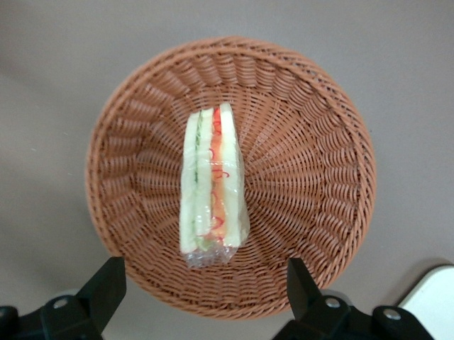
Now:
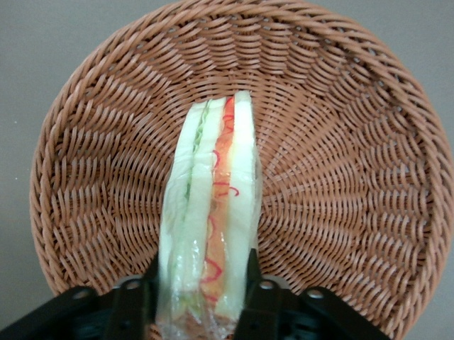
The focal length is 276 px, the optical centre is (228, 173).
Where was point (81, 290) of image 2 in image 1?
on the gripper
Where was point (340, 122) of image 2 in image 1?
[300, 119]
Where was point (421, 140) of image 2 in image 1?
[349, 132]
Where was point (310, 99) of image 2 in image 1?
[276, 103]
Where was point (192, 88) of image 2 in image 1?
[190, 101]
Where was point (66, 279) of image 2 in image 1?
[114, 240]
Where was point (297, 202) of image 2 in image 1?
[271, 180]
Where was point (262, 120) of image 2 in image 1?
[241, 121]
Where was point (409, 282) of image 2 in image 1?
[348, 230]
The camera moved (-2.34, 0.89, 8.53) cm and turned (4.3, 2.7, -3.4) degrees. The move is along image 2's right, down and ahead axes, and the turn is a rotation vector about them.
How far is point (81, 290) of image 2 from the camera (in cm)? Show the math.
In image 1: it moves with the camera, so can't triangulate
Depth ≈ 11.1 cm
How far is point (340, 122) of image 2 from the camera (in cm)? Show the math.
In image 1: (300, 119)
Lens distortion: small
Corrected for the turn = (300, 119) rotated by (-4.3, -2.7, 3.4) degrees = (288, 145)
Parallax in x = 288 - 340 = -52 px
Pixels from centre = 288 - 228 = 60 px
Depth = (focal length * move right - pixels from centre * move ahead) / parallax = (276 * (-2.34) - 60 * 8.53) / (-52) = (-645.84 - 511.8) / (-52) = -1157.64 / (-52) = 22.3 cm
